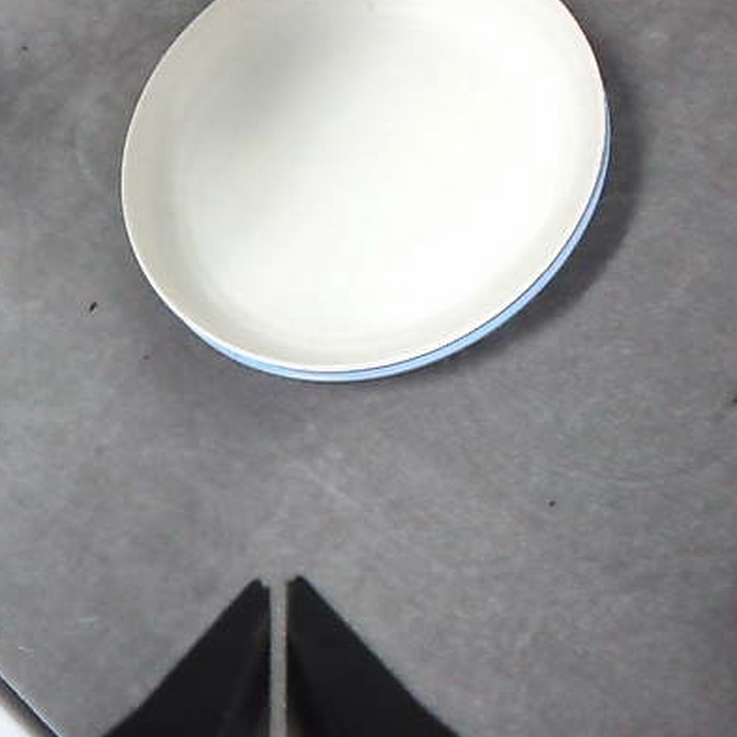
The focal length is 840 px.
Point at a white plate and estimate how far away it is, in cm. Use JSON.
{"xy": [364, 158], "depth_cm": 37.9}
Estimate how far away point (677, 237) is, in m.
0.33
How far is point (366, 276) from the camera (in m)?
0.36
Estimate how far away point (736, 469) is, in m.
0.29
